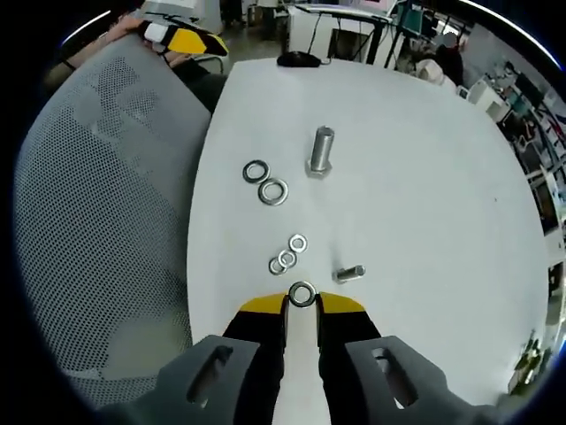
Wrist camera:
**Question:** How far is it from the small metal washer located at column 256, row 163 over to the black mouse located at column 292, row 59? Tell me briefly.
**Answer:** approx 33.8 cm

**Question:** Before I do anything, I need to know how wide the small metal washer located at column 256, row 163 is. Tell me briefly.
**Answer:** About 3.6 cm across.

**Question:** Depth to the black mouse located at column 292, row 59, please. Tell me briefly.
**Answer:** About 35.3 cm from the camera.

